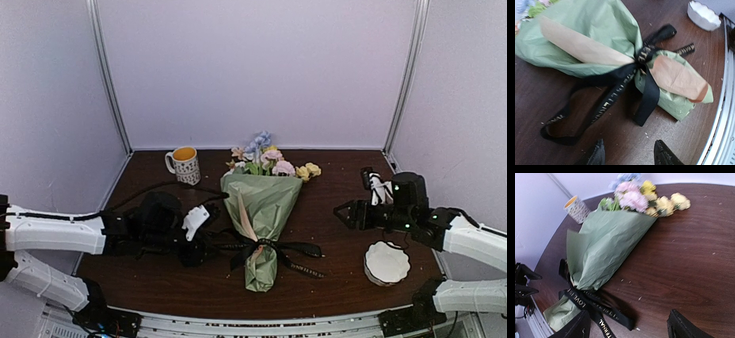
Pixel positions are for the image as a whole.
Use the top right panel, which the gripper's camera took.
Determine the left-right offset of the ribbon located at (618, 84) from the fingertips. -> left: 1.6 centimeters
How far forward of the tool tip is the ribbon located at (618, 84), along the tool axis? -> about 9.3 centimeters
